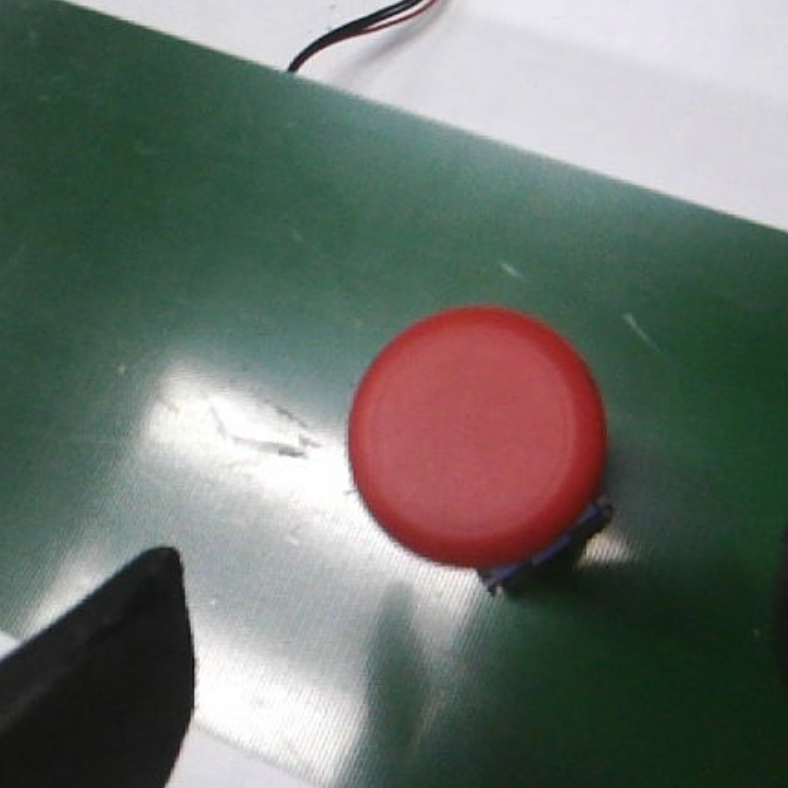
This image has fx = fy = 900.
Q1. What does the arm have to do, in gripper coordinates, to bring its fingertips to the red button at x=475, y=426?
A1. Left by 0.003m, up by 0.022m, forward by 0.008m.

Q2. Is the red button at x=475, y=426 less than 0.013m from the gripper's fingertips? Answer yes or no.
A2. No.

